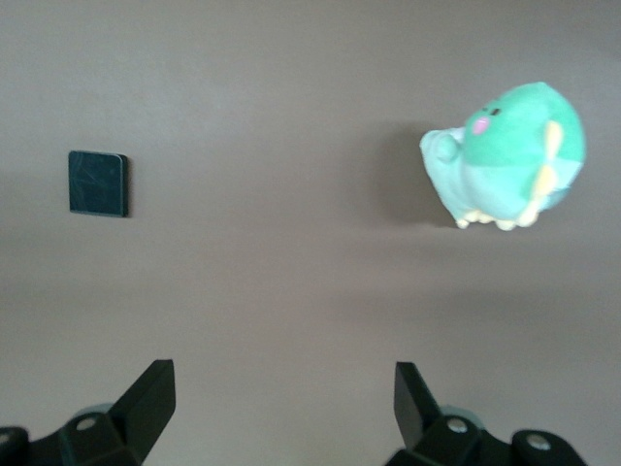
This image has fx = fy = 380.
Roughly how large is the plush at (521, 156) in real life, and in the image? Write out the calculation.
Real size ≈ 16.3 cm
Edge pixels: (441, 198), (582, 126)
Size in pixels = sqrt((582 - 441)^2 + (198 - 126)^2) = 158 px
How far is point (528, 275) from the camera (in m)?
0.535
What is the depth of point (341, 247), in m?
0.528
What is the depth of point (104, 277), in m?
0.537
